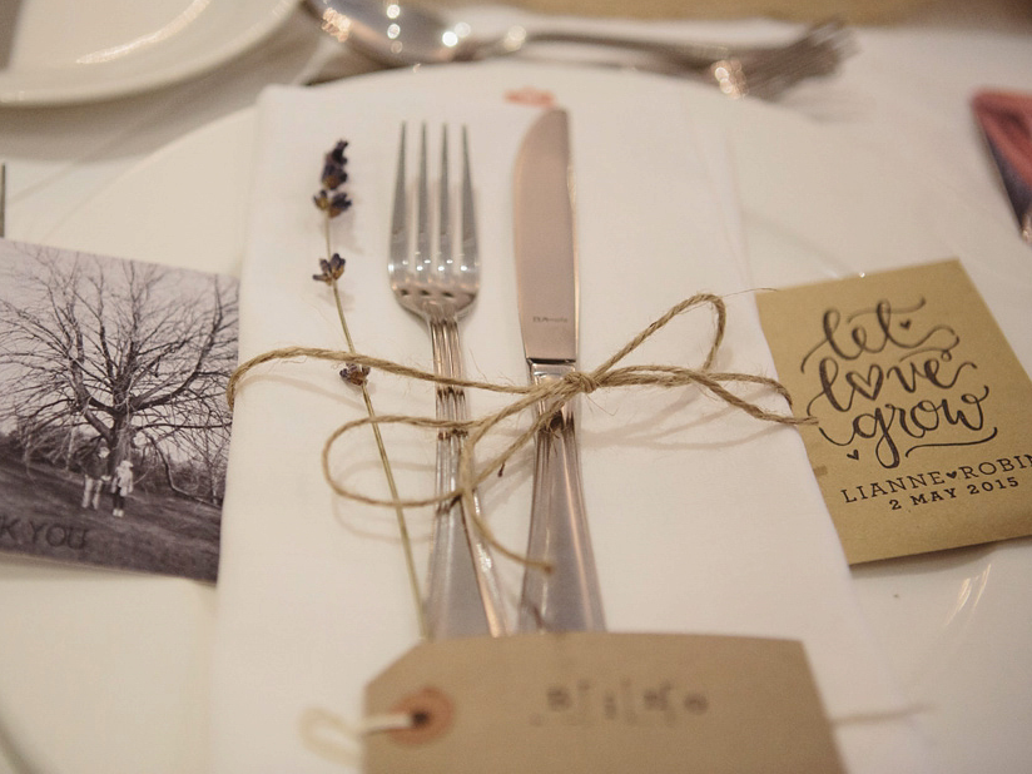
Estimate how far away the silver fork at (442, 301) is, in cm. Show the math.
Edges: (423, 123), (461, 636)
True size: about 13.7 cm
Apparent size = sqrt((461 - 423)^2 + (636 - 123)^2) = 514 px
Focal length: about 1060 px
Depth = focal length * true size / apparent size = 1060 * 13.7 / 514 = 28.3 cm
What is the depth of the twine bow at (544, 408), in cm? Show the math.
Edges: (227, 389), (809, 422)
True size: about 14.5 cm
Apparent size = sqrt((809 - 227)^2 + (422 - 389)^2) = 583 px
Depth = focal length * true size / apparent size = 1060 * 14.5 / 583 = 26.4 cm
